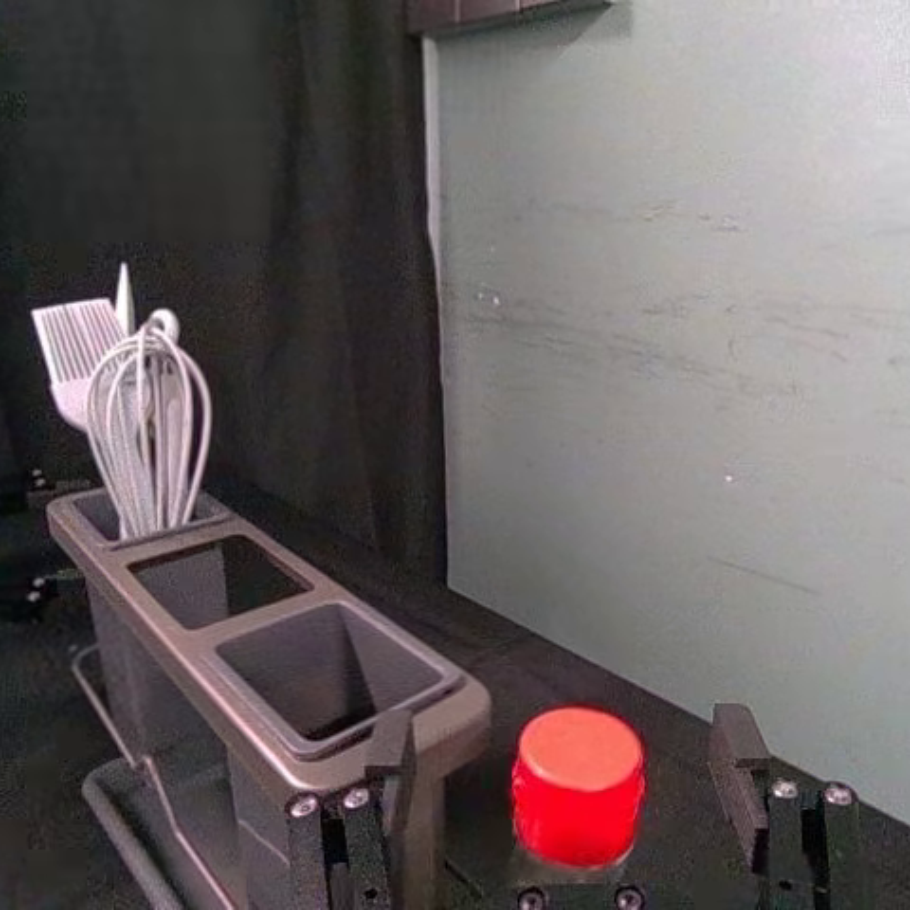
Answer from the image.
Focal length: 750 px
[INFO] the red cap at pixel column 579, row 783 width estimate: 0.033m
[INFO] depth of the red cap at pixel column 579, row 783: 0.171m
